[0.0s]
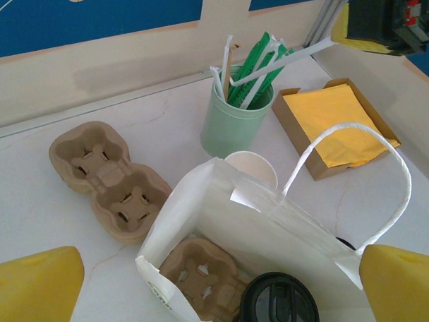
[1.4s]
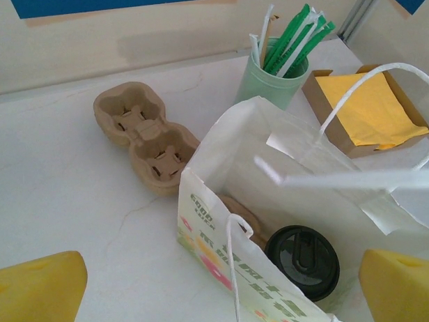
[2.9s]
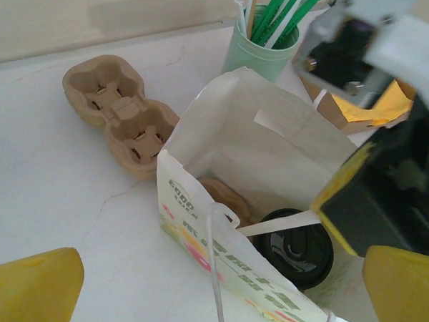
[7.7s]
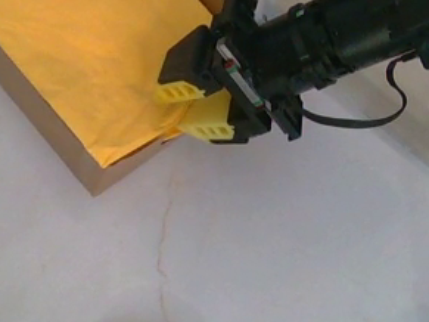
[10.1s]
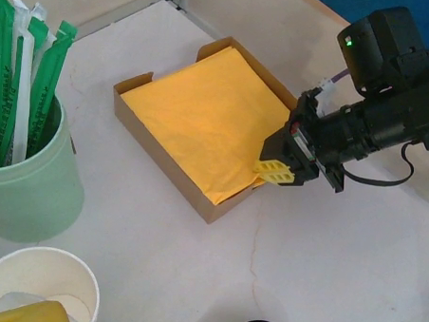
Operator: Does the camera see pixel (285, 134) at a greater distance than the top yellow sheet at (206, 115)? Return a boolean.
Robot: False
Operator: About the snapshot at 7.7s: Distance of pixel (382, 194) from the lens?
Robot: Roughly 0.59 m
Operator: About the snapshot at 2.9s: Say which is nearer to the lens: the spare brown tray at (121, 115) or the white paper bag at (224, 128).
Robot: The white paper bag
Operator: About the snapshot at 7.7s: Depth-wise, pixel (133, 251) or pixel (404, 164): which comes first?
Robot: Pixel (133, 251)
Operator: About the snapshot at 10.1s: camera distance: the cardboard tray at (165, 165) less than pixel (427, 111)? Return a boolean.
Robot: False
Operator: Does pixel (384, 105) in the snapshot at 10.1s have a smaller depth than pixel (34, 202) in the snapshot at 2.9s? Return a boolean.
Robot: True
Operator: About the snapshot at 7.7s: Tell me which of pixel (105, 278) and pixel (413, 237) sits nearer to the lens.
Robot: Pixel (105, 278)
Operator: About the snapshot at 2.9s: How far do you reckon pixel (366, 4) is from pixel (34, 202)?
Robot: Roughly 0.46 m
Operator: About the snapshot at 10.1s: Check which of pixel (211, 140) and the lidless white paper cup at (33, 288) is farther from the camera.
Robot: Pixel (211, 140)
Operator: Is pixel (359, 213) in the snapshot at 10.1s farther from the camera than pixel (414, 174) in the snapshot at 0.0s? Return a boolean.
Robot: False
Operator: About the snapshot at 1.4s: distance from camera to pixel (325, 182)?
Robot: Roughly 0.29 m
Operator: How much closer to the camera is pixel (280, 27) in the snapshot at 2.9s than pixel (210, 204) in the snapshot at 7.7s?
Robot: 0.07 m
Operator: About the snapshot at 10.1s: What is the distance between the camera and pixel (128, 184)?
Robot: Roughly 0.48 m
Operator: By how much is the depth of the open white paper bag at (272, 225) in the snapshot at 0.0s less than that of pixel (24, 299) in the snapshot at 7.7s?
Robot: 0.13 m
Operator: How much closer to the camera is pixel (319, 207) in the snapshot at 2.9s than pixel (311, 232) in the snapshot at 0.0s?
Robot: 0.10 m
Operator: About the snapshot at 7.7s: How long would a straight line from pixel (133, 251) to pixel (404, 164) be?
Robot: Roughly 0.31 m
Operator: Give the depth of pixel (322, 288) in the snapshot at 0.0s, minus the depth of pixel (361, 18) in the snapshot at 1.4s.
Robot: -0.45 m
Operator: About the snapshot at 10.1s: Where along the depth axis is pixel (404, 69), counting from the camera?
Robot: Roughly 0.32 m
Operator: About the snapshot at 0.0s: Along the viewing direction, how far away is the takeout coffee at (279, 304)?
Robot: Roughly 0.31 m
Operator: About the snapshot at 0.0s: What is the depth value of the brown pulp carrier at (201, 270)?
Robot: Roughly 0.45 m
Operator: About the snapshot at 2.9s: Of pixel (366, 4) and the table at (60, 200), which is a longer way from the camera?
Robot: The table at (60, 200)
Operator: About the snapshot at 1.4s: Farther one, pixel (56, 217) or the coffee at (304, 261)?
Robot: Pixel (56, 217)
